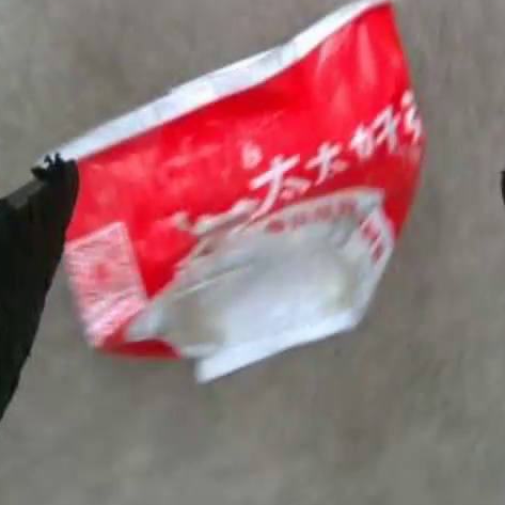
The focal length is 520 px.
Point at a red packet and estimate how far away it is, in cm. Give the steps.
Location: (249, 223)
Edges: (67, 270), (425, 138)
Apparent size = sqrt((425 - 67)^2 + (270 - 138)^2) = 382 px
Physical size ≈ 15.2 cm
Distance = focal length * physical size / apparent size = 520 * 15.2 / 382 = 20.7 cm
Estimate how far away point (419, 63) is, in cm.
23.5
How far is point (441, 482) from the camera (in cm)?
22.2
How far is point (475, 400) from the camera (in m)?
0.225
